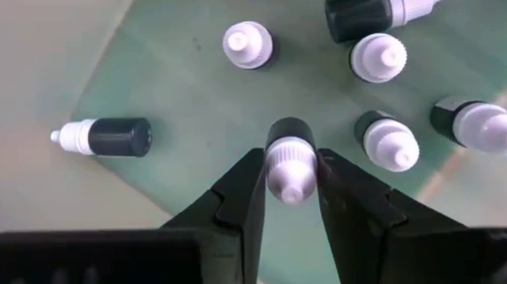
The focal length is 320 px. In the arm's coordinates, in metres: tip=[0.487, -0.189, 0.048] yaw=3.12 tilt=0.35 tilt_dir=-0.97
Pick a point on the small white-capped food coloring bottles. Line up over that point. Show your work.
Small white-capped food coloring bottles: at (289, 164)
Where the gripper would land: (294, 160)
Gap right in the image ~ 0.000 m
Gap up in the image ~ 0.002 m
Image right, in the arm's axes = (cos(yaw), sin(yaw)) = (cos(3.12), sin(3.12)) = (-1.000, 0.022)
Image up, in the arm's axes = (-sin(yaw), cos(yaw)) = (-0.022, -1.000)
Move = gap right * image right + gap up * image up = 0.000 * (-1.000, 0.022) + 0.002 * (-0.022, -1.000) = (0.000, -0.002) m
Goal = tip + move = (0.487, -0.189) + (0.000, -0.002) = (0.487, -0.191) m
Distance to move = sqrt(0.000**2 + (-0.002)**2) = 0.002 m
Lined up before the move (within 0.02 m)? 0.002 < 0.02, so yes
